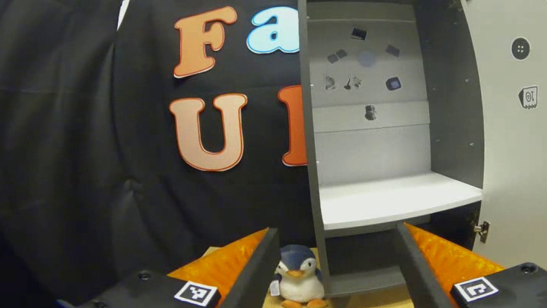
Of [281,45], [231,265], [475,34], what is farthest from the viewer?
[281,45]

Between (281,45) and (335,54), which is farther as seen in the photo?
(281,45)

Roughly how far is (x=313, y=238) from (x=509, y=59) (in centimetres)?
87.8

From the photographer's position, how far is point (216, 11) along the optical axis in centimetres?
83.5

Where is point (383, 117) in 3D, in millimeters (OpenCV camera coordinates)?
(307, -112, 630)

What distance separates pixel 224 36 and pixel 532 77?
96.2 centimetres

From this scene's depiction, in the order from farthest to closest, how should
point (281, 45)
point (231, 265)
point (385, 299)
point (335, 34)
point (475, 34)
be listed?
point (281, 45)
point (335, 34)
point (385, 299)
point (475, 34)
point (231, 265)

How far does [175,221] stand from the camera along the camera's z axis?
3.139 ft

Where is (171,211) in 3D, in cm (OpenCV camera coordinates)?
(-43.6, 28.3, 95.3)

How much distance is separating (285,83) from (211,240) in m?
0.759

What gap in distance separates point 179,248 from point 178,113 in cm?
64.9

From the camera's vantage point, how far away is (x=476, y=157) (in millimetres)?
399

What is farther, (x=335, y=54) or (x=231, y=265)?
(x=335, y=54)

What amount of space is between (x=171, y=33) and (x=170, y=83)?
0.827 feet

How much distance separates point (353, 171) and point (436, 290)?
620 mm

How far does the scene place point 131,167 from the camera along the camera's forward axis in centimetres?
89.1

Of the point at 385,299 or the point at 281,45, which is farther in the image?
the point at 281,45

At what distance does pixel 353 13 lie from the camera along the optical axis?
23.80 inches

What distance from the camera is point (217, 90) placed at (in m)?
0.860

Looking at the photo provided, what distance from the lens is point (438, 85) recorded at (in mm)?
525

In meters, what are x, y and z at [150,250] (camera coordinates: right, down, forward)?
(-0.548, 0.475, 0.884)

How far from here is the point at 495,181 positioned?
0.328 metres

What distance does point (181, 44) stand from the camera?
864mm
